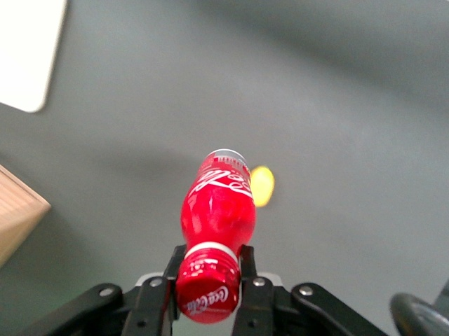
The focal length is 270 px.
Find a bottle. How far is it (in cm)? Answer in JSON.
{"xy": [219, 207], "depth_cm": 14.6}
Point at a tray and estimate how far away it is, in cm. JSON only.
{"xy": [29, 56], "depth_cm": 53.0}
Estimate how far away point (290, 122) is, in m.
0.55
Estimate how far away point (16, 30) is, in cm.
52.1
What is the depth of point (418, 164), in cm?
56.9
